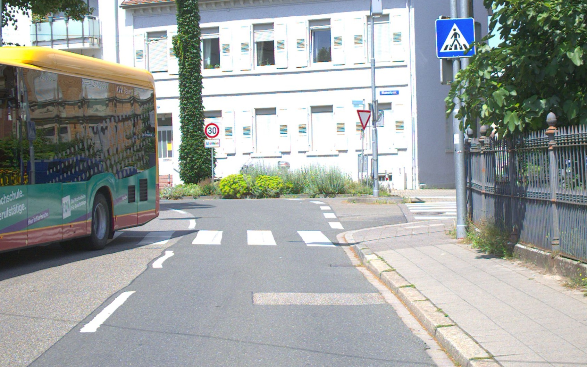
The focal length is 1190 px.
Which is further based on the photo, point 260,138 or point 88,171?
point 260,138

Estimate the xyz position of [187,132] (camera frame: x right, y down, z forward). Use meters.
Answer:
(-4.65, -2.23, 52.33)

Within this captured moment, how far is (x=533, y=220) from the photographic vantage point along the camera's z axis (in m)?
14.3

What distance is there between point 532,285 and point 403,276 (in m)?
2.35

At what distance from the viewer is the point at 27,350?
9196mm

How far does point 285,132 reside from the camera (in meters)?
50.7

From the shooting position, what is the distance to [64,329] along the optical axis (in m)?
10.4

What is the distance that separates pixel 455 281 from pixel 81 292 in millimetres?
4168

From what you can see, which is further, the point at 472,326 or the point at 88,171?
the point at 88,171

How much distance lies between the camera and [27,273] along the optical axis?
50.5 ft

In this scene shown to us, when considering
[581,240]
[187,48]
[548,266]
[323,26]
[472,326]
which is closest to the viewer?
[472,326]

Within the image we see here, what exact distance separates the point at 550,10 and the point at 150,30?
41160 mm

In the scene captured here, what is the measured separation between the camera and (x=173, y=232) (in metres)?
23.6

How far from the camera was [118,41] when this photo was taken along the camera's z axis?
53508 mm

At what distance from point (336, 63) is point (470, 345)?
41.3m

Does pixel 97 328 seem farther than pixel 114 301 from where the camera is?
No

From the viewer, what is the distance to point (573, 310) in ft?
33.8

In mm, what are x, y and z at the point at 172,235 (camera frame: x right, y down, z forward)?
(-2295, 986, 22572)

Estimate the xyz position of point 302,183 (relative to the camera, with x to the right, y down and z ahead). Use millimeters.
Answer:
(342, -18, 42815)

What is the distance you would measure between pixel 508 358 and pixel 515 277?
4.81 meters

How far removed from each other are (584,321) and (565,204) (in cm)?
321

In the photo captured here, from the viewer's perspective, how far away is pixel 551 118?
45.3 ft

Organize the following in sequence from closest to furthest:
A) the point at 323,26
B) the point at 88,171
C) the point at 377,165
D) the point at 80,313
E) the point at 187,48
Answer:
the point at 80,313 < the point at 88,171 < the point at 377,165 < the point at 187,48 < the point at 323,26
